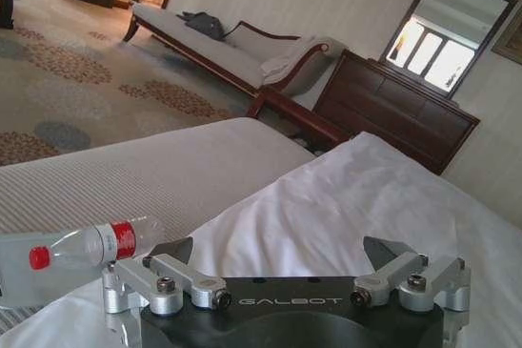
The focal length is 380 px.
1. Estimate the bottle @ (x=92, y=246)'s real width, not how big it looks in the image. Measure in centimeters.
roughly 6.0 cm
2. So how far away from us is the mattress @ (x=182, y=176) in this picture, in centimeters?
roughly 99.8 cm
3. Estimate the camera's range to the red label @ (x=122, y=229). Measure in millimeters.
roughly 623 mm
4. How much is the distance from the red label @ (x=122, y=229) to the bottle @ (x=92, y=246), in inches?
roughly 2.1 in
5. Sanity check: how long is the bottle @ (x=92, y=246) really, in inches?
roughly 8.3 in
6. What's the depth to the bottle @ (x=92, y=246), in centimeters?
roughly 58.6 cm
